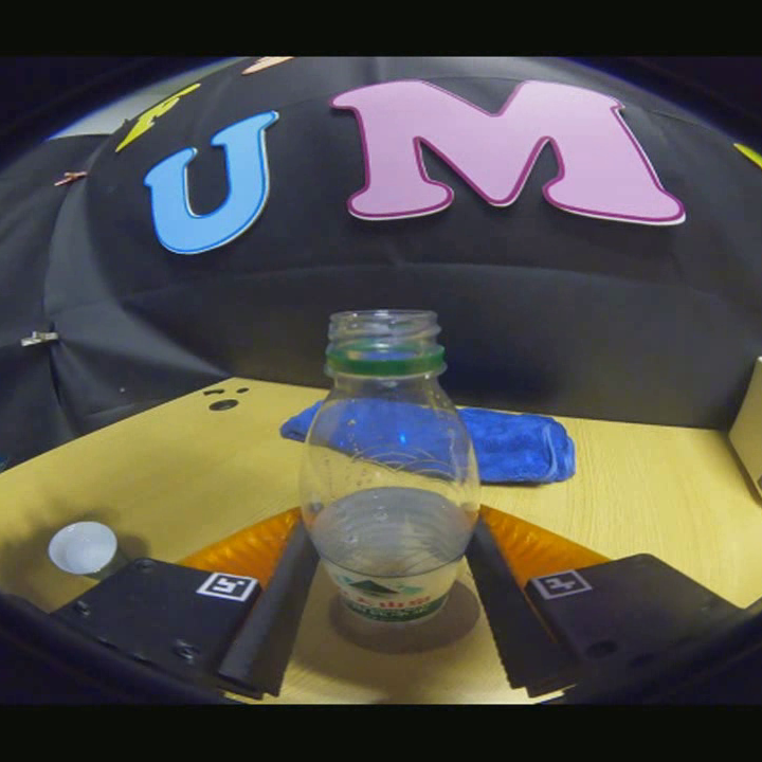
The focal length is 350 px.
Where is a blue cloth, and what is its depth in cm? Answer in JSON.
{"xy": [522, 442], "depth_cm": 33.0}
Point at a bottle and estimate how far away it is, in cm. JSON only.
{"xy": [391, 461], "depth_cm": 9.8}
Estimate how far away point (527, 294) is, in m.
0.381
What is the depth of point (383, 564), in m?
0.104
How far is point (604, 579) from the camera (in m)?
0.068
